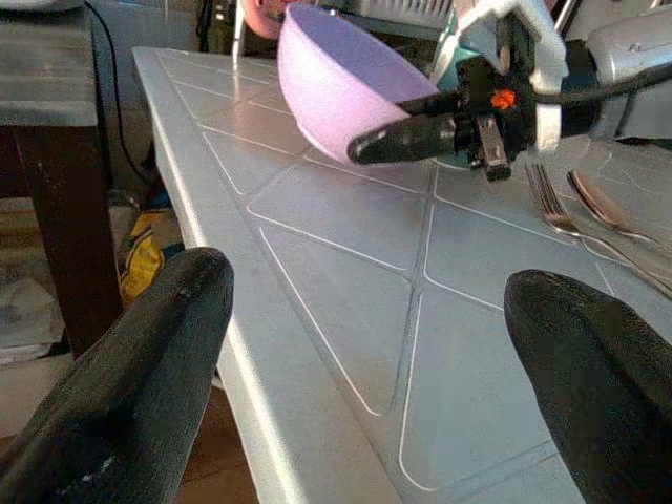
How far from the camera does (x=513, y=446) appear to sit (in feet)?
0.45

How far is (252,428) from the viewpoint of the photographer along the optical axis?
14.4 centimetres

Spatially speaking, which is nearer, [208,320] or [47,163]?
[208,320]

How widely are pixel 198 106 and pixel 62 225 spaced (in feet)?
0.58

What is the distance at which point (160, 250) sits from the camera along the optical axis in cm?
73.6

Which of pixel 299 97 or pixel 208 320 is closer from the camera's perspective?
pixel 208 320

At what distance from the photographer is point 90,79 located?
41.8 cm

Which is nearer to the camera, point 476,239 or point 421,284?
point 421,284

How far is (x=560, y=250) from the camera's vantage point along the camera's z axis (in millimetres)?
267

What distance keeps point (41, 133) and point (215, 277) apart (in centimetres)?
36.8

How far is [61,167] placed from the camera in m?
0.38

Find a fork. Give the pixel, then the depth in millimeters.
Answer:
[555, 204], 324 millimeters

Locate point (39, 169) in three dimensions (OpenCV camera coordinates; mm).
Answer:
(-269, -73, 375)

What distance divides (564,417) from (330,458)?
0.07m

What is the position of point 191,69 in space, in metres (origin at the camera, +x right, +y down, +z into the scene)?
(-0.191, -0.233, 0.540)

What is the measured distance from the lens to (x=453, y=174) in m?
0.35

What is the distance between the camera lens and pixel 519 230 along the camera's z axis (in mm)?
280

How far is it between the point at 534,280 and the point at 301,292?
0.11m
